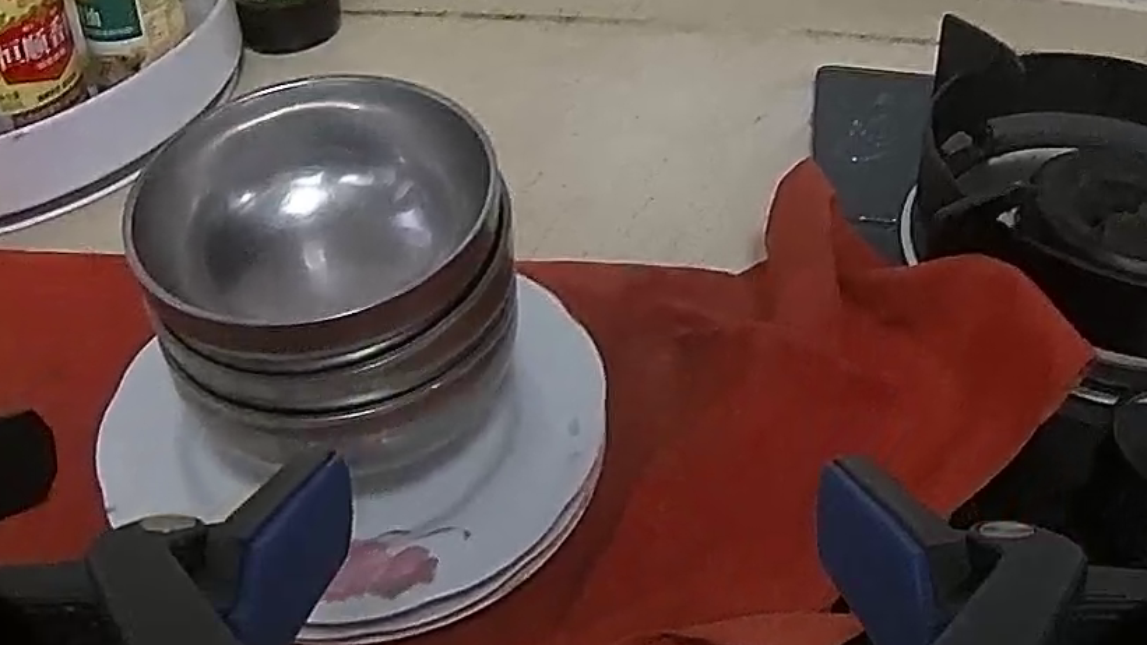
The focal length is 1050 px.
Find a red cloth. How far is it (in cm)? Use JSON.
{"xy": [676, 630], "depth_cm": 27.4}
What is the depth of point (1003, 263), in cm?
34.3
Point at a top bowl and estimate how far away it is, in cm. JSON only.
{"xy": [319, 214], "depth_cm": 32.4}
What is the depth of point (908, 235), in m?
0.46
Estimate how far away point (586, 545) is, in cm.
32.0
